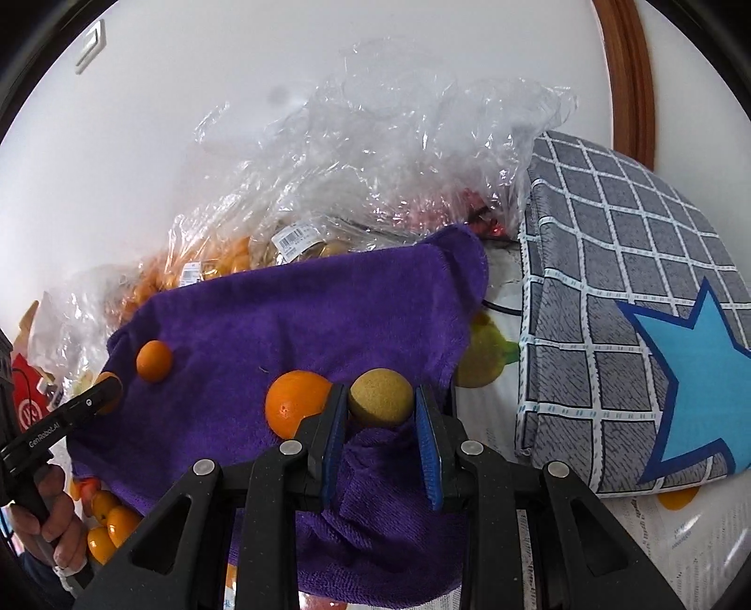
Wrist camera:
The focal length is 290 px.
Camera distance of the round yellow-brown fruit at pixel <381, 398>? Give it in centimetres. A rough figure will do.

Around 11 cm.

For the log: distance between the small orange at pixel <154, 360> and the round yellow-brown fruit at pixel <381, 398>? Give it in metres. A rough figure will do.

I get 0.22 m.

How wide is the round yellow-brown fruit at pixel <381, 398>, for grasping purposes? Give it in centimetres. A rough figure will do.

Somewhere near 3 cm.

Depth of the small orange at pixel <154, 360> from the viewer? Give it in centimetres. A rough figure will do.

20 cm.

